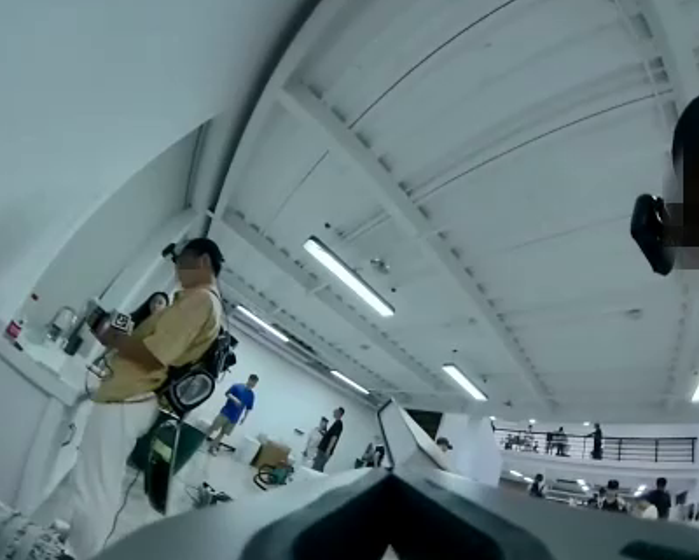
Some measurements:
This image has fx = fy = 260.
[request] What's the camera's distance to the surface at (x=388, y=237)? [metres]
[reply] 2.20 m.
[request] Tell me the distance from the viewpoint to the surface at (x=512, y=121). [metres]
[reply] 1.18 m or so.
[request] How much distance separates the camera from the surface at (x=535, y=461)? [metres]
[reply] It's 3.17 m away.
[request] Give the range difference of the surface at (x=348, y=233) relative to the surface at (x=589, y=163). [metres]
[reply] The surface at (x=348, y=233) is 1.28 m farther back.
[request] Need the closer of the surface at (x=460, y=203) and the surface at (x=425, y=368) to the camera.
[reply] Should be the surface at (x=460, y=203).
